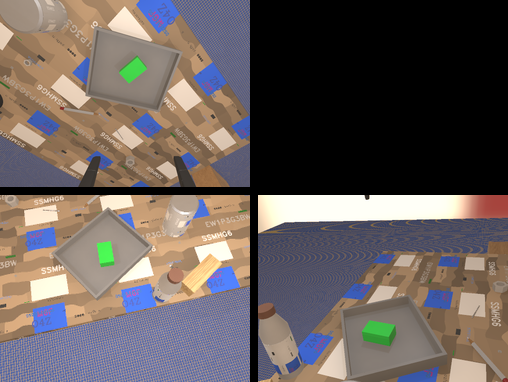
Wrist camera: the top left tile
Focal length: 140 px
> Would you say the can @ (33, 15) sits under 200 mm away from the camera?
No
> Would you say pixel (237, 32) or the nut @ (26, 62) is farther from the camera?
Pixel (237, 32)
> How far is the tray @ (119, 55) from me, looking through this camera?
383 mm
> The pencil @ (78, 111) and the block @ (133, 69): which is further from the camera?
The pencil
